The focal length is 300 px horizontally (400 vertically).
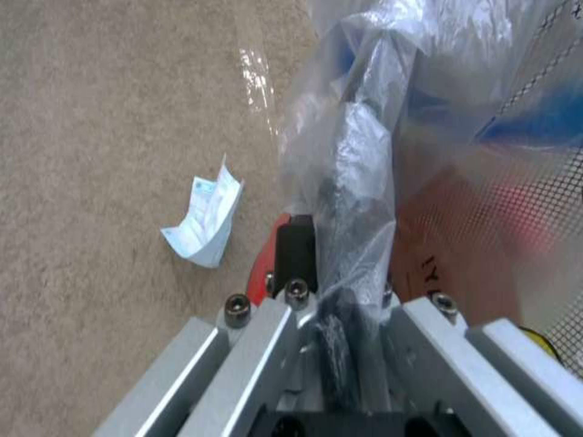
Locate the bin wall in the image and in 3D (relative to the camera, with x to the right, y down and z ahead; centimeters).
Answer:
[486,212], at (13.6, -0.4, 20.6)

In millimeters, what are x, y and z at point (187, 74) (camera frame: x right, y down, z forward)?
(-163, -170, 466)

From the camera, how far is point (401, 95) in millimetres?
110

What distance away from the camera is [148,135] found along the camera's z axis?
433 mm

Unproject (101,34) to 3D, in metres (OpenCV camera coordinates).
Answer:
(-0.301, -0.219, 0.464)

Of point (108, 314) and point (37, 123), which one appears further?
point (37, 123)

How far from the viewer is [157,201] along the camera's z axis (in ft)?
1.350

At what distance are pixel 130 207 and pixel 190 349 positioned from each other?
1.266ft

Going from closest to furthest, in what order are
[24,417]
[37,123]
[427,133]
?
[427,133] → [24,417] → [37,123]

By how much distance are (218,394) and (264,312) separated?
24mm

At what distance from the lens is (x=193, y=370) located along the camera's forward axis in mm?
71

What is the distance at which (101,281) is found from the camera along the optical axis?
1.240 feet

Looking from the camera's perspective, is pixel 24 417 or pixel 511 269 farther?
pixel 24 417

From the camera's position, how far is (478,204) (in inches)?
8.18

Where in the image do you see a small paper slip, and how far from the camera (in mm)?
(207, 215), 385 mm

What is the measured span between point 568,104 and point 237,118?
384 millimetres

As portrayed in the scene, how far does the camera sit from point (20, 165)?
401mm

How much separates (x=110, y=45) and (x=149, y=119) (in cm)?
12.1

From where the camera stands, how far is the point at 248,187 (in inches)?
17.03
